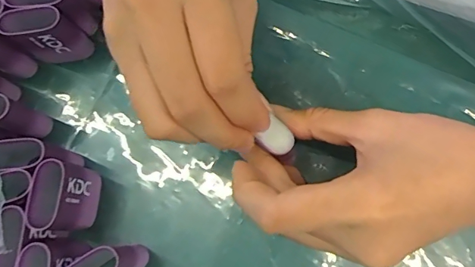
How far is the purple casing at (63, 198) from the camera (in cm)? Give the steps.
Opposite edges: (27, 194), (100, 194)
Actual size ≈ 3.9 cm
Size in pixels = 100 - 27 = 73 px
Focal length ≈ 430 px
Depth = focal length · actual size / size in pixels = 430 · 3.9 / 73 = 23.0 cm
